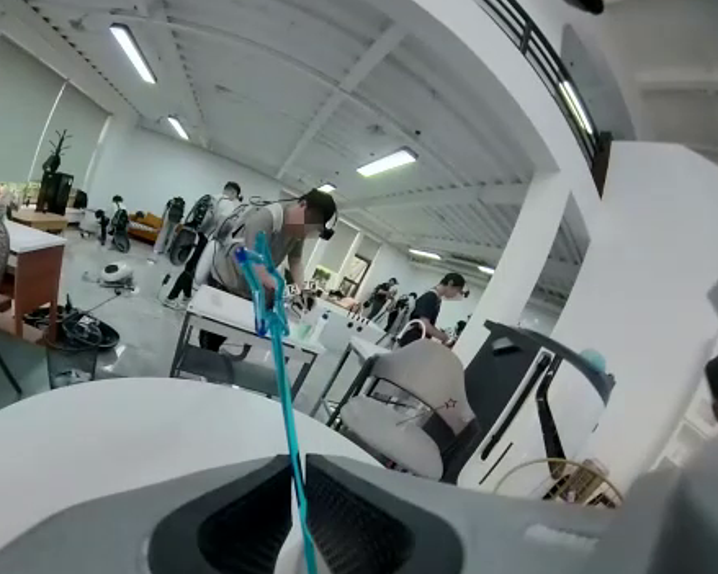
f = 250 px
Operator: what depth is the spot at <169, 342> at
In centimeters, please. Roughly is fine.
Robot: approx. 174cm
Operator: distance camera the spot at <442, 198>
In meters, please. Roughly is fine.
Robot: approx. 3.52m
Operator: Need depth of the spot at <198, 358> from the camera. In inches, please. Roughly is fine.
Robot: approx. 44in
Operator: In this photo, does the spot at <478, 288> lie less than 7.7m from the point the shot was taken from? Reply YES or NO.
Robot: YES
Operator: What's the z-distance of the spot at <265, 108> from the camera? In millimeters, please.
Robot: approx. 3063mm
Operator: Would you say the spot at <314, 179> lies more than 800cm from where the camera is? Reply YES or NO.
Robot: NO
